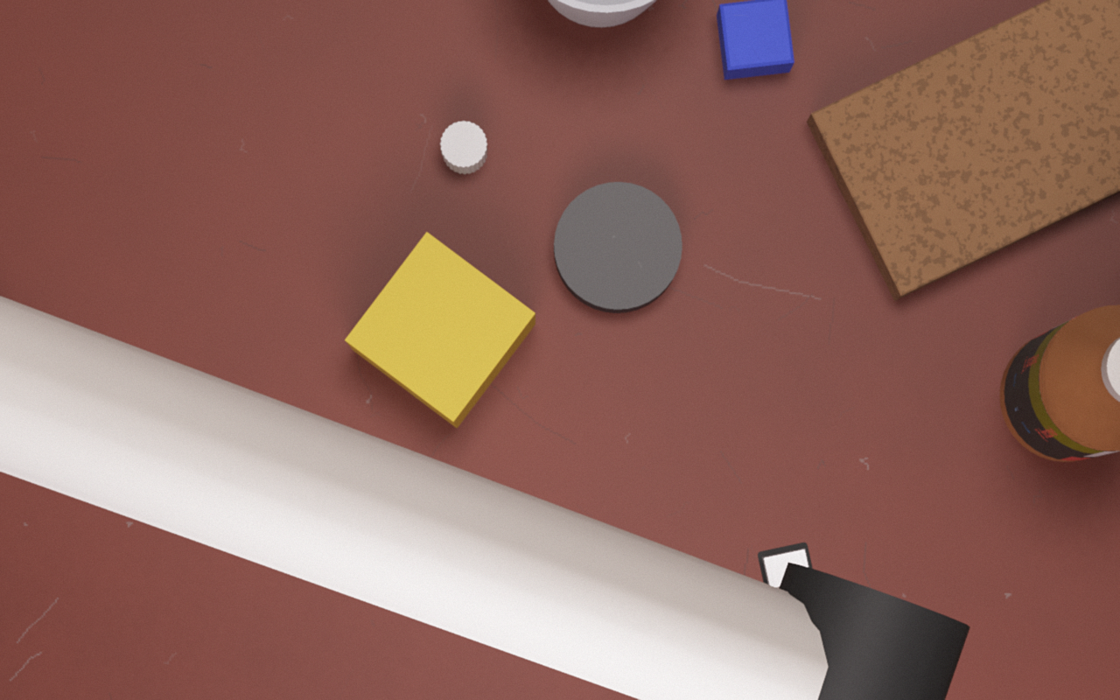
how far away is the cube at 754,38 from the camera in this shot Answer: About 1.41 m.
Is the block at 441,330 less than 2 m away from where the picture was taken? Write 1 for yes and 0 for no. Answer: 1
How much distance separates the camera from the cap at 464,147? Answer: About 1.41 m.
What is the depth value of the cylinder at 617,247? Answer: About 1.42 m.
